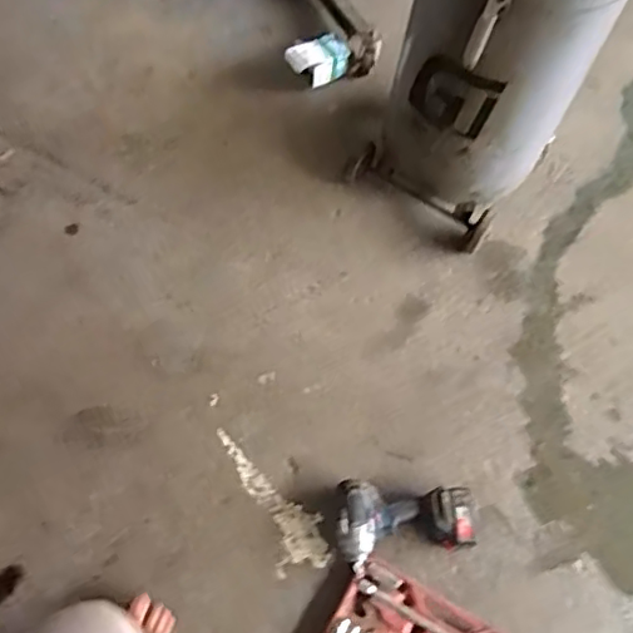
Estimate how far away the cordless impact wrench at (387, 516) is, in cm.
138.7
